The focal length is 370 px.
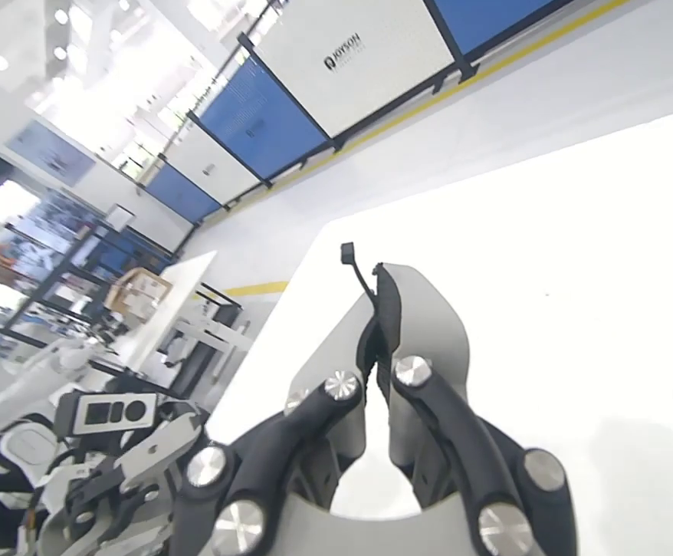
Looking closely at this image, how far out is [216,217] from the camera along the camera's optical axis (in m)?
4.92

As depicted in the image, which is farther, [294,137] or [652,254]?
[294,137]

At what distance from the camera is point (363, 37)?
7.908 ft

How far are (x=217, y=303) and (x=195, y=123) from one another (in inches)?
88.80

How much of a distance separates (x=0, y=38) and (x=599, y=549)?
22.035 ft

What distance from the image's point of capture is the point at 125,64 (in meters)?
5.09

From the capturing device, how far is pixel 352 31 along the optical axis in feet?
7.89

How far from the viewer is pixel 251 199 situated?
13.913 ft

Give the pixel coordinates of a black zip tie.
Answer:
(356, 269)

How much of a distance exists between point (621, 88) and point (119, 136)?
18.954ft

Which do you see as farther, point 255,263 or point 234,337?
point 255,263

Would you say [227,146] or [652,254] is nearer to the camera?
[652,254]

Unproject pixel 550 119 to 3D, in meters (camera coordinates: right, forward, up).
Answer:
(0.967, 1.463, 0.703)

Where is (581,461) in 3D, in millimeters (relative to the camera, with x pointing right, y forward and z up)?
(183, 225, -136)

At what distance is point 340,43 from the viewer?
2.50 metres

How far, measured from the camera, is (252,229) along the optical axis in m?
3.53

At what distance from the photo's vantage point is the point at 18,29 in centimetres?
478.6

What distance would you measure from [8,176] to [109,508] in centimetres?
569.2
